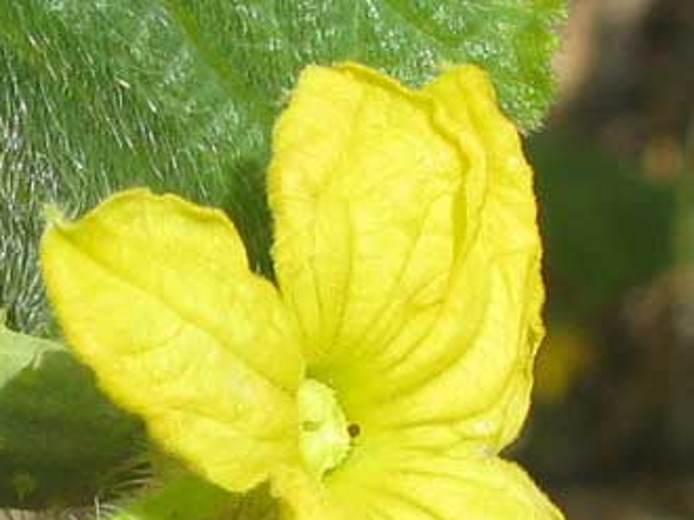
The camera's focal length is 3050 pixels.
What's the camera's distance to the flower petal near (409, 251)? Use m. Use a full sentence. The distance from the camera to the flower petal near (409, 251) is 0.143 m.
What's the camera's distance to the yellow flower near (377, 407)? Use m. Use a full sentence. The distance from the camera to the yellow flower near (377, 407) is 0.148 m.
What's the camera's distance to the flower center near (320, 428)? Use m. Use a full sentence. The distance from the camera to the flower center near (320, 428) is 0.145 m.
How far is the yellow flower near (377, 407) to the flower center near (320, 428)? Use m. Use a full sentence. The direct distance between the yellow flower near (377, 407) and the flower center near (320, 428) works out to 0.004 m.
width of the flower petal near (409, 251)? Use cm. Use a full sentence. The real width of the flower petal near (409, 251) is roughly 1.2 cm.
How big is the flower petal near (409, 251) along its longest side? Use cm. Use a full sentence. The longest measurement of the flower petal near (409, 251) is around 1.8 cm.
